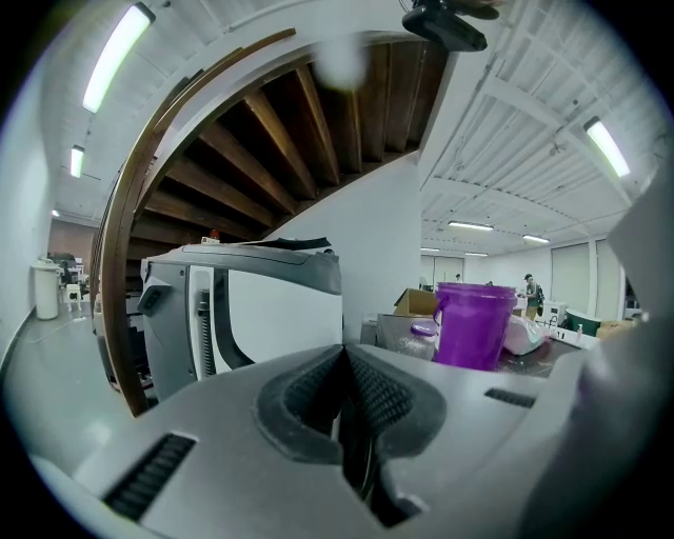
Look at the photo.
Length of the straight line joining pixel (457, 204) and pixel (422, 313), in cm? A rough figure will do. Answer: 287cm
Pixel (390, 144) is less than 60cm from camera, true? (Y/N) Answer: N
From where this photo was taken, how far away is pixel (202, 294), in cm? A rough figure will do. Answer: 29cm
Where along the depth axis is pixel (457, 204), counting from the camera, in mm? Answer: 2666mm
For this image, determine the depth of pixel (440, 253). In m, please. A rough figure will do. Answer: 4.61m
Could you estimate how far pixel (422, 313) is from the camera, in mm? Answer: 1084mm
